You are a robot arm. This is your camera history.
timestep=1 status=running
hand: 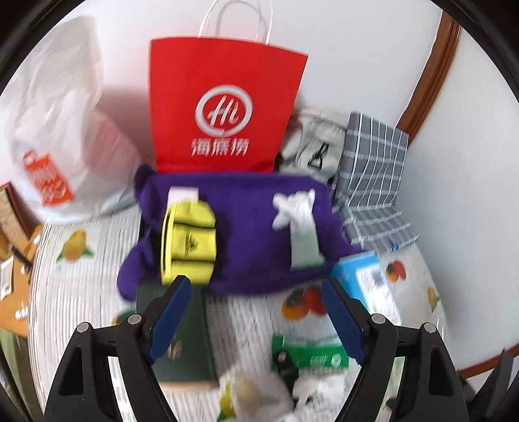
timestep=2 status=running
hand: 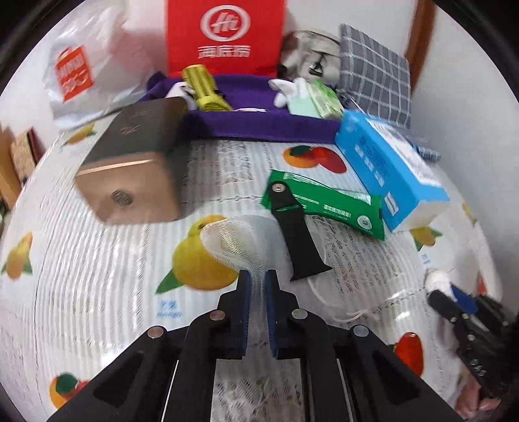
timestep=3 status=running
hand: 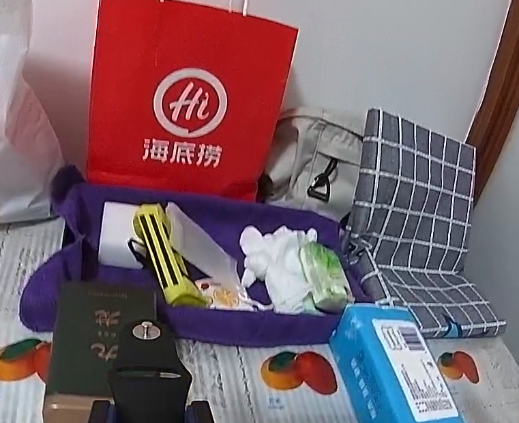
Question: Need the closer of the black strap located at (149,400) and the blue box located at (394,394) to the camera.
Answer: black strap

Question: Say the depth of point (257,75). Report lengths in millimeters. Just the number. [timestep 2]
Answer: 320

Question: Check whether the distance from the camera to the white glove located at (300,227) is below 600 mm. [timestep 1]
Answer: Yes

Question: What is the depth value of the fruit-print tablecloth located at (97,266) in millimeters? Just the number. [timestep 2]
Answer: 121

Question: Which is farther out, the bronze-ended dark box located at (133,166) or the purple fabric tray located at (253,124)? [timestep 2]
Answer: purple fabric tray

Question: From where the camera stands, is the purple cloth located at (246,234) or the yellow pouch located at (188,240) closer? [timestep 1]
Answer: yellow pouch

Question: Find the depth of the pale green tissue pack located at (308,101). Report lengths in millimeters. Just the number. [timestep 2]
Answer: 247

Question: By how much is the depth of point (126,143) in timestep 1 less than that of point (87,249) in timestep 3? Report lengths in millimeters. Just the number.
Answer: 140

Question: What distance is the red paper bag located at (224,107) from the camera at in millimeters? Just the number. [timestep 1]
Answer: 255

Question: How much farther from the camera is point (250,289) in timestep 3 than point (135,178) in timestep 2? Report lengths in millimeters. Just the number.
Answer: 347

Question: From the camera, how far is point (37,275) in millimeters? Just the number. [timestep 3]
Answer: 328

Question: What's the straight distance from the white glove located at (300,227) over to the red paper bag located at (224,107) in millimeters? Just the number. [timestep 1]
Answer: 218

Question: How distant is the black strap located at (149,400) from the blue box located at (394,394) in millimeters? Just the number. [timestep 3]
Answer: 281

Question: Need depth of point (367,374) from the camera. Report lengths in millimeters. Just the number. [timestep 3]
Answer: 358

